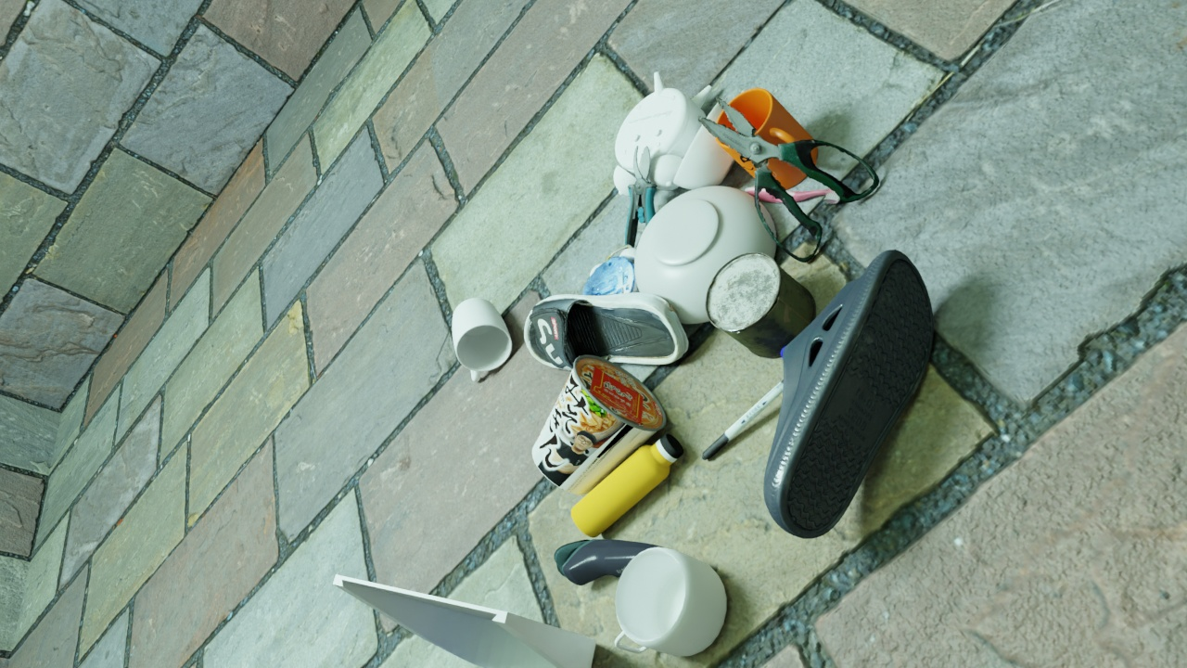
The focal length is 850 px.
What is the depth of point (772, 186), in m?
0.899
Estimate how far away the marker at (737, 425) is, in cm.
86.6
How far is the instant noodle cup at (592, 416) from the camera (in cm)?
96.9
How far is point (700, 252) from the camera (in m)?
0.949
